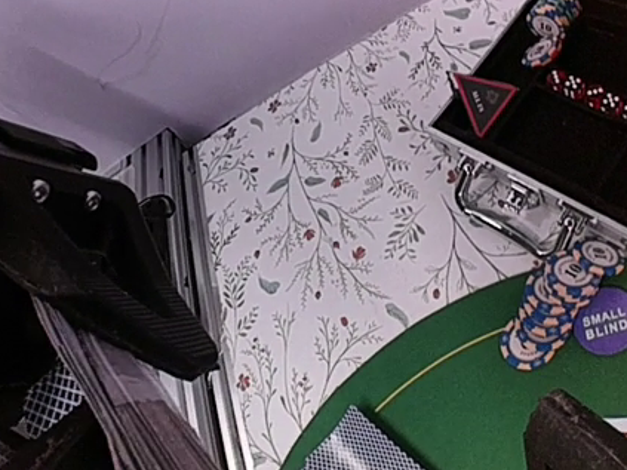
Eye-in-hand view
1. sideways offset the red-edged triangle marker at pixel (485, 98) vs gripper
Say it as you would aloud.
fourteen centimetres right
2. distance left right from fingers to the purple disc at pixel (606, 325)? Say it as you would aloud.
nineteen centimetres right
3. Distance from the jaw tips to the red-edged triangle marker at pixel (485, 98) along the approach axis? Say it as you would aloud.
thirty-three centimetres
